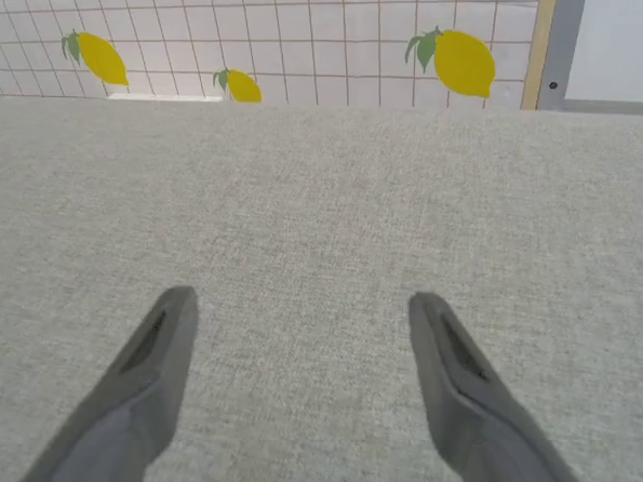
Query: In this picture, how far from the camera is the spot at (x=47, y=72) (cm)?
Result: 89.5 cm
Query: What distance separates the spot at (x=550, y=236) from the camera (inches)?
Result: 7.4 in
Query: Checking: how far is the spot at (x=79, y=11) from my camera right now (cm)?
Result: 80.2 cm
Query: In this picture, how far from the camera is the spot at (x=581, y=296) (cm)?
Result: 16.5 cm
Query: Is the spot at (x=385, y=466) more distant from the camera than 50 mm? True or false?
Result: true
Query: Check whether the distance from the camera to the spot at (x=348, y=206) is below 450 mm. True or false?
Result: true
